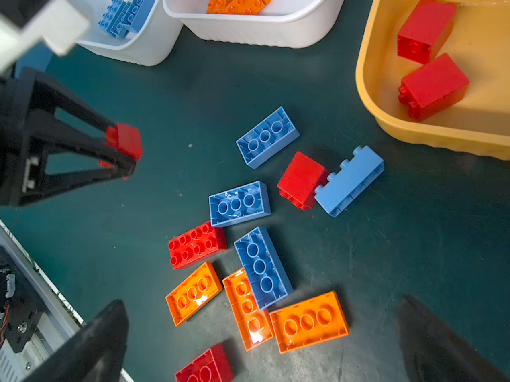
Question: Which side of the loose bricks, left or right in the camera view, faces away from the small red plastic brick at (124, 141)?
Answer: Right

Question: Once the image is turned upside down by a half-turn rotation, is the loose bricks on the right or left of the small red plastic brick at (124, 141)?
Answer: Left

